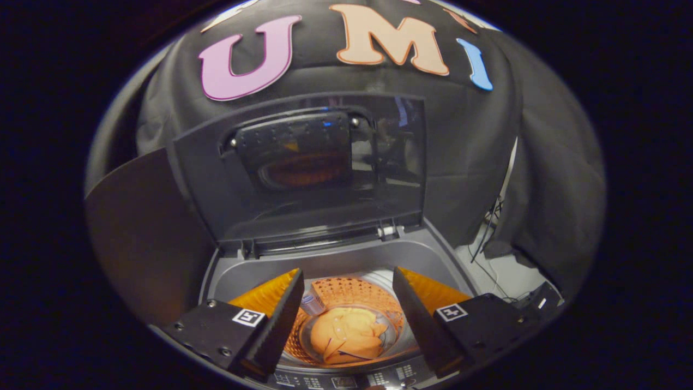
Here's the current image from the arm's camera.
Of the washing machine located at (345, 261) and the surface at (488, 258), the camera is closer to the washing machine located at (345, 261).
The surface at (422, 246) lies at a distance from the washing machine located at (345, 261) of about 0.12m.
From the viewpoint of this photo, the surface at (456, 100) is 0.37m away.
